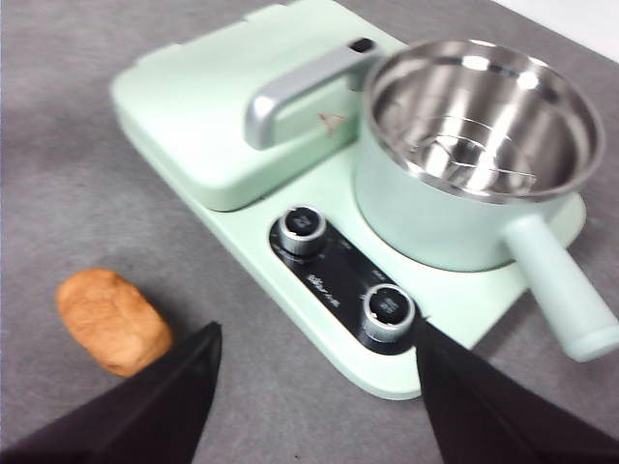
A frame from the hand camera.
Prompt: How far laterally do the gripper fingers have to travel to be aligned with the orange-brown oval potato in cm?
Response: It's 14.5 cm left.

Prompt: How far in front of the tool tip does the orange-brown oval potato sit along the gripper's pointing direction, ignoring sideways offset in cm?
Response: Around 15.5 cm forward.

